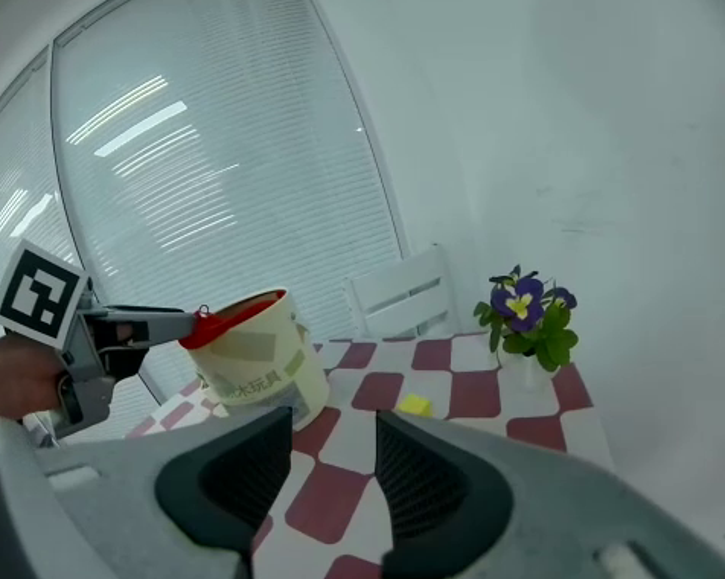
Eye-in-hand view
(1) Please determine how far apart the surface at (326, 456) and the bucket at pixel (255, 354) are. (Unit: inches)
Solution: 6.2
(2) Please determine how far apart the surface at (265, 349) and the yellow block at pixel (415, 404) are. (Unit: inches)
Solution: 7.7
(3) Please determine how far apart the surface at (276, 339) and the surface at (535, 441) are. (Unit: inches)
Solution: 12.7
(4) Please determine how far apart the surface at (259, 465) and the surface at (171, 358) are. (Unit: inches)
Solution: 35.6
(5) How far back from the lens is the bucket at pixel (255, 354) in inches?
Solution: 9.9
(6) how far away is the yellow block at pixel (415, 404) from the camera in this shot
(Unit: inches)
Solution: 10.4
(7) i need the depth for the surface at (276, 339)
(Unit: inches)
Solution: 10.6
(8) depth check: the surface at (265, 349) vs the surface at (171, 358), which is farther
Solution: surface at (171, 358)
